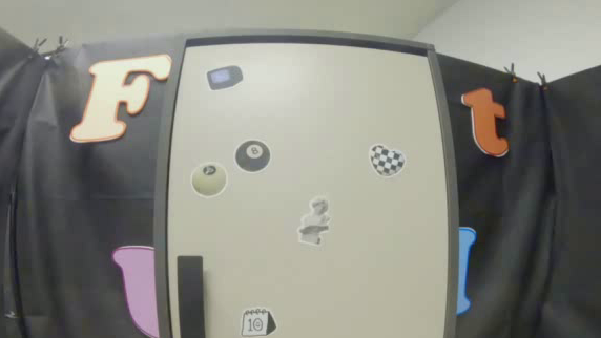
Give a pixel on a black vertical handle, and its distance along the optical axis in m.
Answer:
(192, 310), 0.347 m

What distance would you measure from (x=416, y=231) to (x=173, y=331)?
347mm

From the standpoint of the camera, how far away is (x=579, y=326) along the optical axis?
2.431 feet

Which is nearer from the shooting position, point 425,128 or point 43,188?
point 425,128

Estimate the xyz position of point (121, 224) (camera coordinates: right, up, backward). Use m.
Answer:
(-0.483, -0.143, -0.831)

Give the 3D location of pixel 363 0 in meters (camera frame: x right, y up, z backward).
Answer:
(0.394, 1.363, -2.069)

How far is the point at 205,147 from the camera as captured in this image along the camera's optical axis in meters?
0.431

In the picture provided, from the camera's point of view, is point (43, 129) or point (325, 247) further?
point (43, 129)

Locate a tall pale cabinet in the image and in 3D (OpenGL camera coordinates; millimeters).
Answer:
[311, 263], at (13, -131, -400)

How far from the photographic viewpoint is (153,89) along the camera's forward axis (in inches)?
36.45

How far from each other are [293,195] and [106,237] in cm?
67.2

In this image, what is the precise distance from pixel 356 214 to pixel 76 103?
3.145 ft

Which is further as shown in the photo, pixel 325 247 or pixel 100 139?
pixel 100 139

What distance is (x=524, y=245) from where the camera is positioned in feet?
3.065

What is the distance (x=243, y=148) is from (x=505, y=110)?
3.426 ft

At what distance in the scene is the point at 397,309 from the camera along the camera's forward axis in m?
0.393

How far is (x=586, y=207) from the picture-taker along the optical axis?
33.95 inches

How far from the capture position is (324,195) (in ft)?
1.390

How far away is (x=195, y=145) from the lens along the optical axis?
43.1 cm
